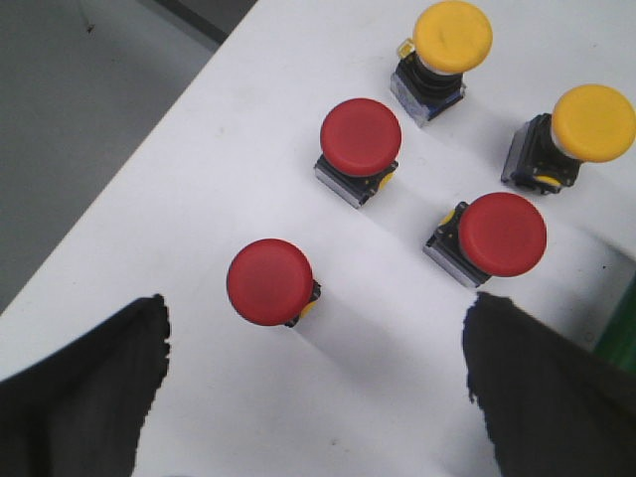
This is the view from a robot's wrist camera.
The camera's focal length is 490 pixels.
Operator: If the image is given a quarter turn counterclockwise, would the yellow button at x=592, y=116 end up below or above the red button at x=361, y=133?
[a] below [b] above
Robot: b
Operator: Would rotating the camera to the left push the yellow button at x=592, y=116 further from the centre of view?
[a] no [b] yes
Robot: b
